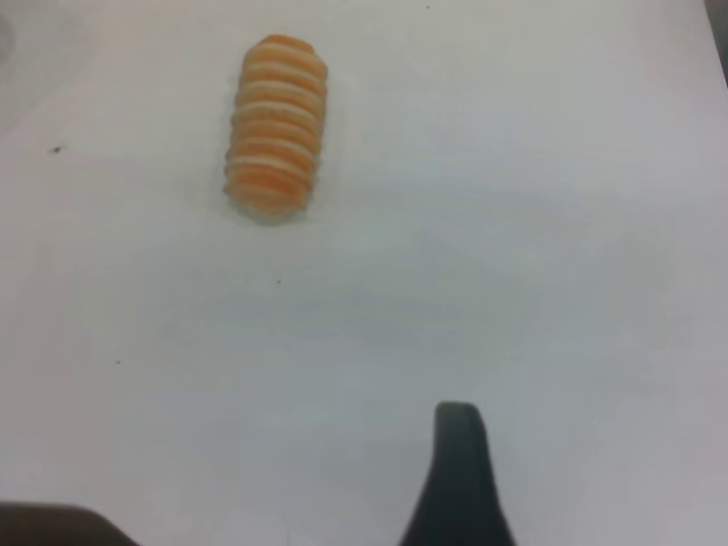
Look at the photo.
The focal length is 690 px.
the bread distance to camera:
18 inches.
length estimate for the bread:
5 inches.
